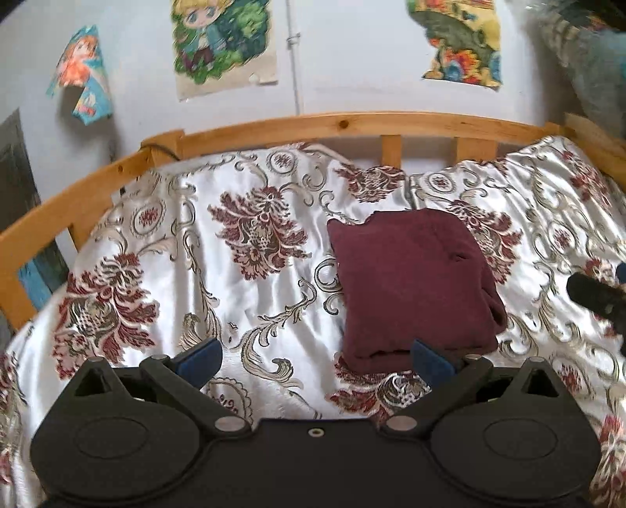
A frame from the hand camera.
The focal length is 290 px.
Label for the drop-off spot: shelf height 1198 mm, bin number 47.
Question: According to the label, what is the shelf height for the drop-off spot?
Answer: 1198 mm

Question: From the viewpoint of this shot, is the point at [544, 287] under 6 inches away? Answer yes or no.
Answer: No.

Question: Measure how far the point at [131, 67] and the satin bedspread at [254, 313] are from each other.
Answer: Straight line: 29.1 inches.

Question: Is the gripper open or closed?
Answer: The gripper is open.

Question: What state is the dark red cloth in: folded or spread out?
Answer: Folded

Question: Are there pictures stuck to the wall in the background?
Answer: Yes, there are colourful pictures on the wall.

